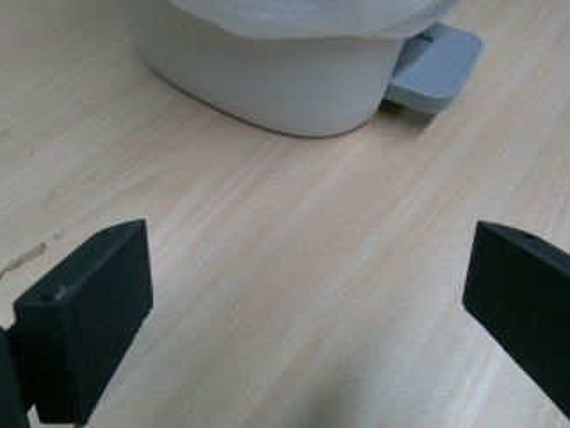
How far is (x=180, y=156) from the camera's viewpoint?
0.668ft

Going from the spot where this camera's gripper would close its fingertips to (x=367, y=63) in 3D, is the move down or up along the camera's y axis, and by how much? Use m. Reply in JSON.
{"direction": "up", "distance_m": 0.075}

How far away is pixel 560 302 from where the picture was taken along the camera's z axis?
71mm

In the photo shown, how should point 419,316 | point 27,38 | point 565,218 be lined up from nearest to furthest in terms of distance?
point 419,316, point 565,218, point 27,38

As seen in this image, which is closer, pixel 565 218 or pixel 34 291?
pixel 34 291

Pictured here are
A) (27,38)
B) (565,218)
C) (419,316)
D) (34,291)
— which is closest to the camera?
(34,291)

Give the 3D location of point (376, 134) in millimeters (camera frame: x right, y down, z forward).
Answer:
(52, -45, 219)

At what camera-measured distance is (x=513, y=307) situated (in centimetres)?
8.2

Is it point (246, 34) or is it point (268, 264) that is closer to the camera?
point (246, 34)

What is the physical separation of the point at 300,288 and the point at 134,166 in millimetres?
107

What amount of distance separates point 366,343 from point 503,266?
82 mm

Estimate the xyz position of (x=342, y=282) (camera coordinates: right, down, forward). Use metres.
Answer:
(0.025, 0.030, 0.169)

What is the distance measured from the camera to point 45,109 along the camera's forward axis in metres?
0.219

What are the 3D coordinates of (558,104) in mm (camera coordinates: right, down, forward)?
(168, -67, 241)

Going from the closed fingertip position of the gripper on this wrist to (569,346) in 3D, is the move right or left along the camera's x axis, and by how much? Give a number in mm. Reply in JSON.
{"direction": "right", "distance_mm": 43}

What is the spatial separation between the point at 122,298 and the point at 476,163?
194 millimetres

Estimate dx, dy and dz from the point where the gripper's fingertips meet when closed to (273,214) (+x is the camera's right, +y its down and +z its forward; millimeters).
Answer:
(-13, -6, 73)

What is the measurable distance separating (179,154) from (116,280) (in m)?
0.136

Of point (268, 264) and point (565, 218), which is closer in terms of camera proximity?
point (268, 264)

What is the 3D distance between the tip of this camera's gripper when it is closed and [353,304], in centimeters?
6.3

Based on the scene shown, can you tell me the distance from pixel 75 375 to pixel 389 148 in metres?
0.187

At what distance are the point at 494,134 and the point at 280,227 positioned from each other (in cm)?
13.9

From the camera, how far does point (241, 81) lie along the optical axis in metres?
0.192

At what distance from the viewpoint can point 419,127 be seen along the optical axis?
224 millimetres

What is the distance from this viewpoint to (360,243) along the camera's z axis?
0.180 meters

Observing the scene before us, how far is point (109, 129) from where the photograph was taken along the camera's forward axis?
8.35 inches

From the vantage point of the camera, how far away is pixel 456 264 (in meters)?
0.175
